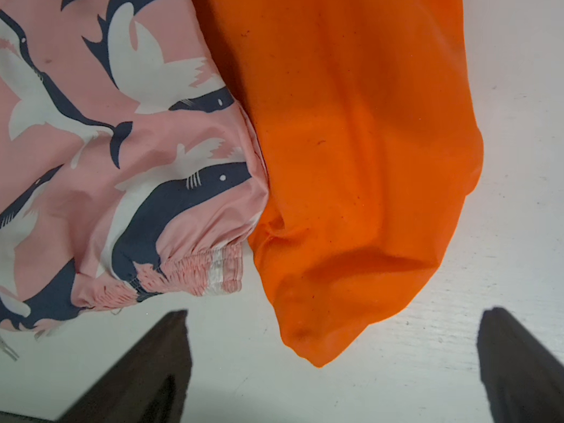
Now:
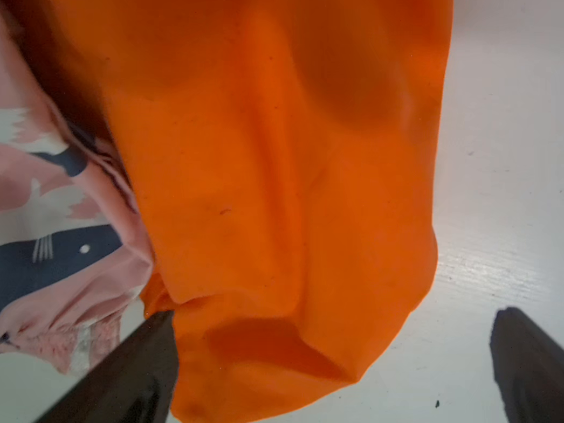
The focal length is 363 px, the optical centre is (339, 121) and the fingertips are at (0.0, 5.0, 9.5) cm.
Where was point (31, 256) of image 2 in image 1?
[185, 185]
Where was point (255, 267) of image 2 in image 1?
[345, 187]
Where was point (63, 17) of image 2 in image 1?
[222, 11]
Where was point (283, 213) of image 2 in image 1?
[361, 146]
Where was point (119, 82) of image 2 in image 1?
[254, 47]
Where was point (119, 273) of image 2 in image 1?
[242, 206]
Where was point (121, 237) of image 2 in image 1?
[248, 167]
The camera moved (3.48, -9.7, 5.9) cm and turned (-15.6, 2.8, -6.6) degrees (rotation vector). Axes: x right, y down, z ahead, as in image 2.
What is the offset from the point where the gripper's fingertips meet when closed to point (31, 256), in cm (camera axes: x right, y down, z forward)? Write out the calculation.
In image 1: (185, 185)
Lens distortion: small
Corrected for the turn = (185, 185) rotated by (15.6, -2.8, 6.6) degrees = (163, 66)
Shift in y = 66 − 256 = -190 px
Pixels from centre = 66 − 121 = -55 px
Depth = (focal length × move down − pixels from centre × move ahead) ÷ shift = (363 × (-9.7) − (-55) × 5.9) ÷ (-190) = (-3521.1 − (-324.5)) ÷ (-190) = -3196.6 ÷ (-190) = 16.8 cm
Right of the camera ≈ -14.3 cm
Down from the camera ≈ 5.9 cm
Offset = (right, down, depth) − fingertips = (-14.3, 5.9, 16.8) − (0.0, 5.0, 9.5) = (-14.3, 0.9, 7.3) cm
Is that point where the fingertips would close? no
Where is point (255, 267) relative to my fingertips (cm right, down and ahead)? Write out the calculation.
In image 1: (345, 187)
Lens distortion: small
Corrected for the turn = (345, 187) rotated by (15.6, -2.8, 6.6) degrees = (325, 87)
Shift in y = 87 − 267 = -180 px
Pixels from centre = 87 − 121 = -34 px
Depth = (focal length × move down − pixels from centre × move ahead) ÷ shift = (363 × (-9.7) − (-34) × 5.9) ÷ (-180) = (-3521.1 − (-200.6)) ÷ (-180) = -3320.5 ÷ (-180) = 18.4 cm
Right of the camera ≈ -4.3 cm
Down from the camera ≈ 6.9 cm
Offset = (right, down, depth) − fingertips = (-4.3, 6.9, 18.4) − (0.0, 5.0, 9.5) = (-4.3, 1.9, 8.9) cm
Is that point where the fingertips would close? no
